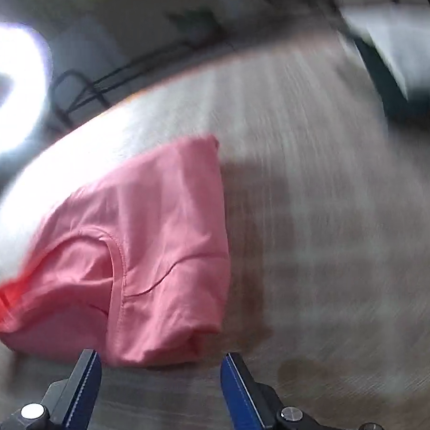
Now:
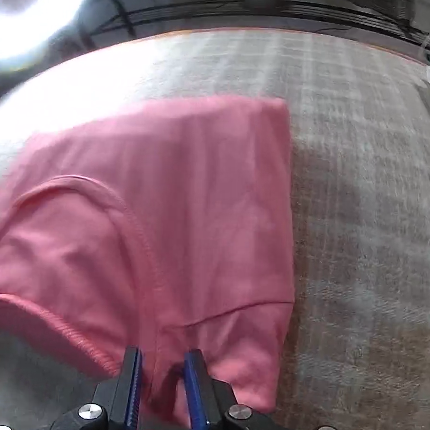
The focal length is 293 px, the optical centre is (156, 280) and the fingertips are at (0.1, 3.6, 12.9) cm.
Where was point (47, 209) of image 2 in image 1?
[64, 256]
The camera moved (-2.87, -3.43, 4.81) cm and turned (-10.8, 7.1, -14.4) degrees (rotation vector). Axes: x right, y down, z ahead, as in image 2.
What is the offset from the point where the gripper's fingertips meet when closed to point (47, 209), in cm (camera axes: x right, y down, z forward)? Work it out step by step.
In image 1: (64, 256)
Lens distortion: too large to triangulate
Depth by eye ≈ 18.2 cm
Right of the camera ≈ -7.3 cm
Down from the camera ≈ -4.7 cm
From the fingertips = (right, down, depth) - fingertips = (-7.3, -4.7, 18.2) - (0.1, 3.6, 12.9) = (-7.4, -8.3, 5.3) cm
Is that point where the fingertips would close? no
